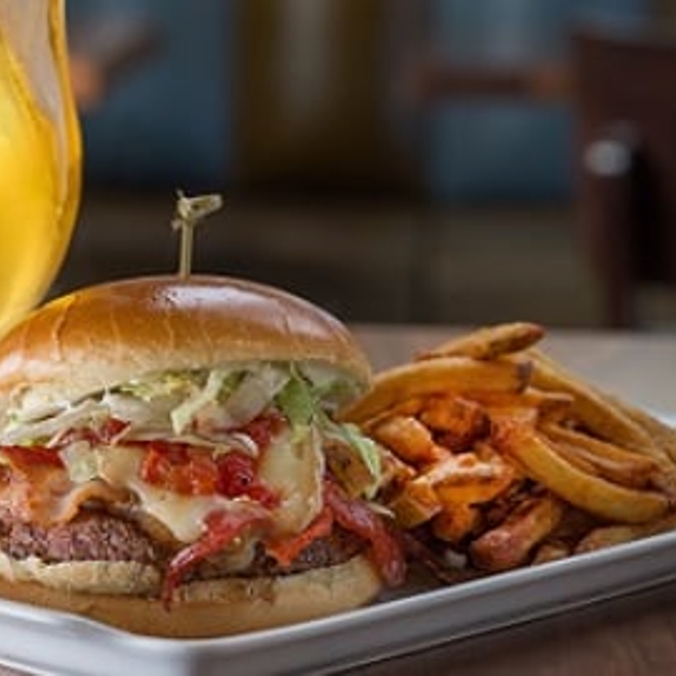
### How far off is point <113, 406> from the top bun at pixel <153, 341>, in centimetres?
They're about 2.2 cm apart.

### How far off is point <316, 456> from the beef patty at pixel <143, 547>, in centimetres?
They're about 6.7 cm apart.

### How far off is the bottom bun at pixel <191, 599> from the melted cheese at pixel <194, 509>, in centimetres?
They're about 2.7 cm apart.

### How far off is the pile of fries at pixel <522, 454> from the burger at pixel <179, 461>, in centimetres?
They're about 11.8 cm apart.

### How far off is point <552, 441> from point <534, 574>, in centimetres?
They're about 8.2 cm apart.

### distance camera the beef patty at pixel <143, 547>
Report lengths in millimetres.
Around 1144 mm.

